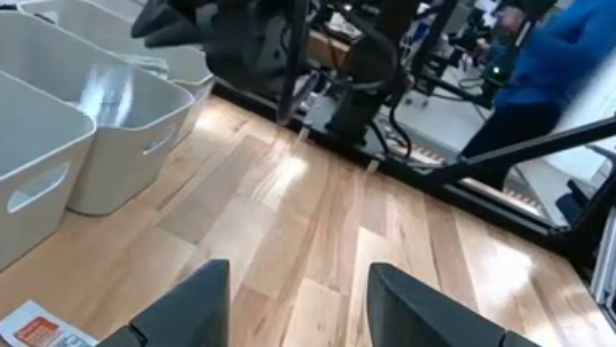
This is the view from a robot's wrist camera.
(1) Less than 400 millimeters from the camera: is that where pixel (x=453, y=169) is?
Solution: No.
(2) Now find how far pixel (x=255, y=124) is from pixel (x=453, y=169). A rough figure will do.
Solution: About 292 millimeters.
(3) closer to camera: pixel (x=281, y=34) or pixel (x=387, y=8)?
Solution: Pixel (x=281, y=34).
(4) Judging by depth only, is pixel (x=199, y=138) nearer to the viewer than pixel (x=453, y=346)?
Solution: No.
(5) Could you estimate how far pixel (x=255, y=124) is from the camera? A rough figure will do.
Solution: About 733 millimeters.
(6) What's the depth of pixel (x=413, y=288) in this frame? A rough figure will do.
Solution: About 92 millimeters.
